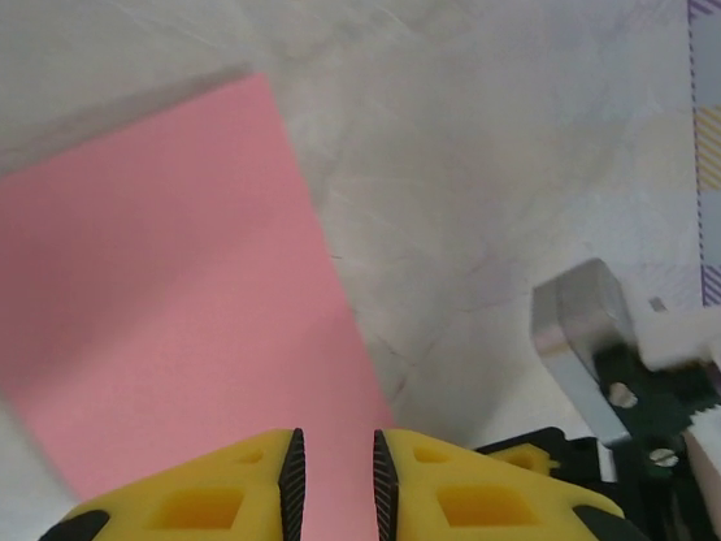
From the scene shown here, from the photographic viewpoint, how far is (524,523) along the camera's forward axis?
6.5 centimetres

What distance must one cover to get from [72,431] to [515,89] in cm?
23.3

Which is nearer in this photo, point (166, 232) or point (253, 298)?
point (166, 232)

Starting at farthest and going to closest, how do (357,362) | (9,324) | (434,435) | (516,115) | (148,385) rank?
(516,115), (434,435), (357,362), (148,385), (9,324)

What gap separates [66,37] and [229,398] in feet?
0.327

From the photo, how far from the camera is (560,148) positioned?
28.9 cm

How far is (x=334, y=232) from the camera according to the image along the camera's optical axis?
170 millimetres

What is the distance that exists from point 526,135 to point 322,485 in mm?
192

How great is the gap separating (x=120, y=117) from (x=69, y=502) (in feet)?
0.299

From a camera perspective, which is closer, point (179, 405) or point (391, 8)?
point (179, 405)

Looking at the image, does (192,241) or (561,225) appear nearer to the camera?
(192,241)

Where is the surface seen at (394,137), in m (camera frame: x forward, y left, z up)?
(0.189, -0.012, 0.049)

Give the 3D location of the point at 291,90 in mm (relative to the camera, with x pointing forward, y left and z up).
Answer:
(154, 21, 55)

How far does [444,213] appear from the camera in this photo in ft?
0.702

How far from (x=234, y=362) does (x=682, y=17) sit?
49.8 centimetres

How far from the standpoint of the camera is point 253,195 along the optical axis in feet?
0.481

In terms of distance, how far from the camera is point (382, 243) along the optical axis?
18.7cm

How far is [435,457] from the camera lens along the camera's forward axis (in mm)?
78

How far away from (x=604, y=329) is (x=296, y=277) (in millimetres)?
87

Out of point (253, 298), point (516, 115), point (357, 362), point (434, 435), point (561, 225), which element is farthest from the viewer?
point (561, 225)

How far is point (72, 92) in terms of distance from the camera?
0.362 ft

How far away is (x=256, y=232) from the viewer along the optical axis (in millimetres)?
148

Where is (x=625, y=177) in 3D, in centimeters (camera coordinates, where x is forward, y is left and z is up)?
(36.4, -18.6, 6.5)
